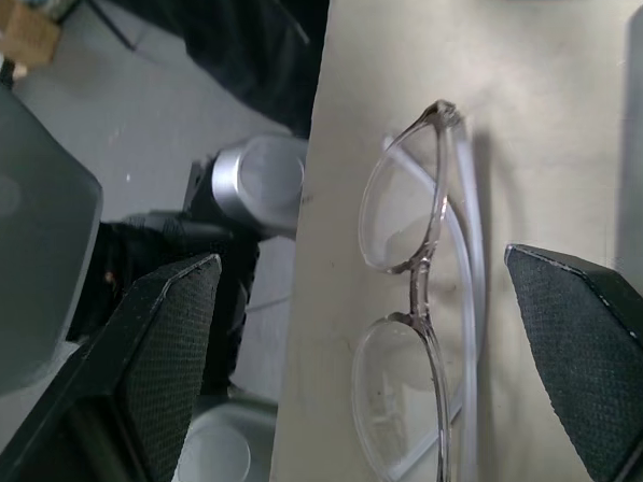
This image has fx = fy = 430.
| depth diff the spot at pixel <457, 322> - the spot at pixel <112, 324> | 5.7 centimetres |
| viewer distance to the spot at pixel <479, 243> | 12.7 centimetres |
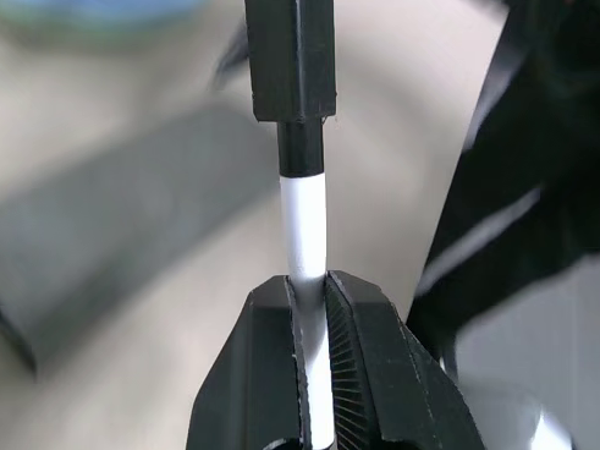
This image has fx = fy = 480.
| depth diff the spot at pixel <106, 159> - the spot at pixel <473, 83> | -24.9 centimetres |
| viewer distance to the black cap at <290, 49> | 8.5 centimetres |
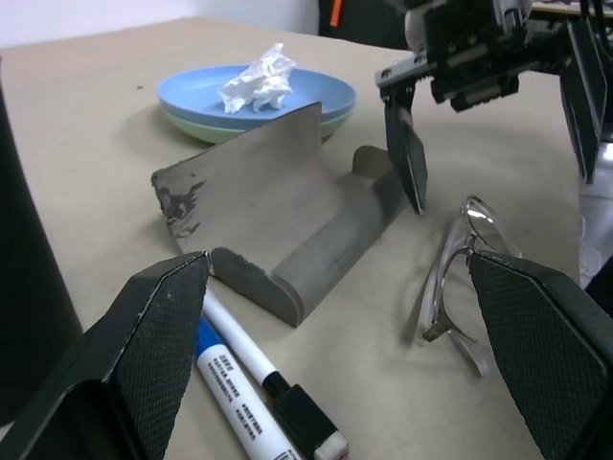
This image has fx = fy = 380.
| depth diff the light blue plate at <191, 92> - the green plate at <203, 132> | 7.7 centimetres |
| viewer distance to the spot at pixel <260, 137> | 21.0 centimetres |
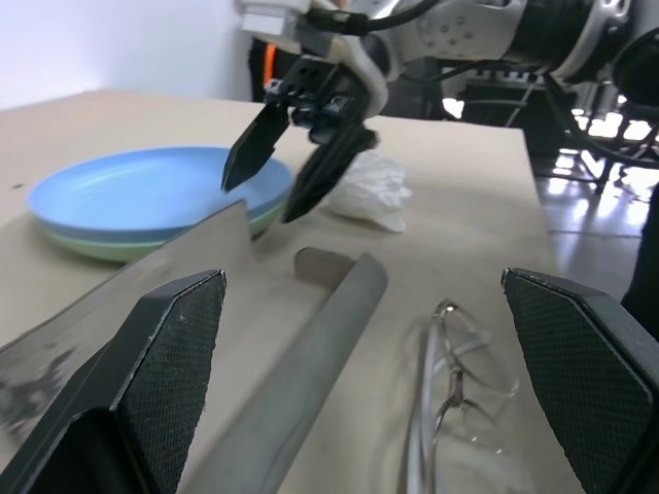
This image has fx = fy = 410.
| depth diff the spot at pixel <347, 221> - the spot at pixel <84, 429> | 23.7 centimetres |
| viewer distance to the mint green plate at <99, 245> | 23.3 centimetres |
